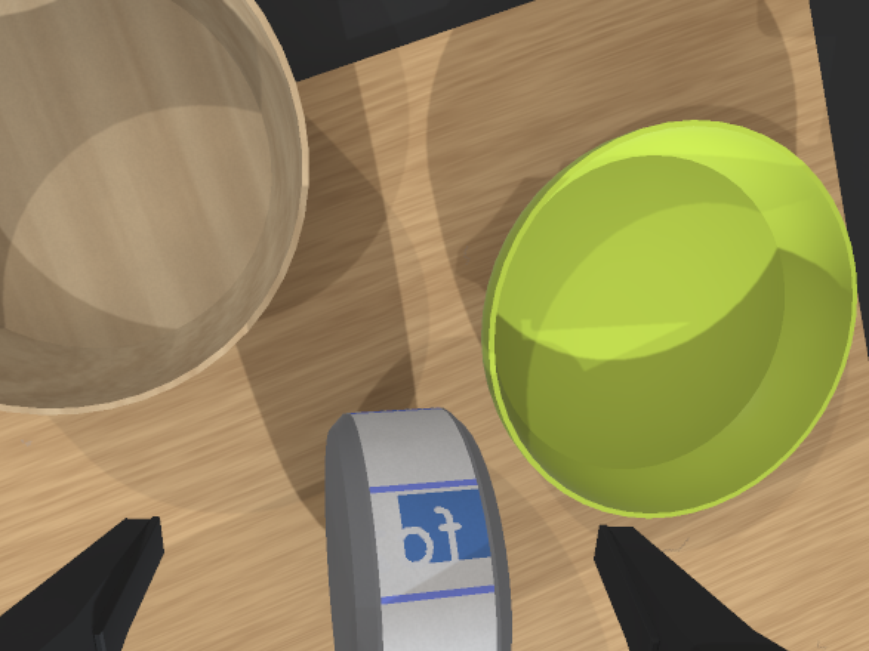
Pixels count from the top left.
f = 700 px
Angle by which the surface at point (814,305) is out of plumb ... 20 degrees
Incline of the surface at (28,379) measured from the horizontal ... 82 degrees
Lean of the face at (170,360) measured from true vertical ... 9 degrees
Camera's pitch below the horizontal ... 73 degrees
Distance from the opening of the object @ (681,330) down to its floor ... 0.021 m
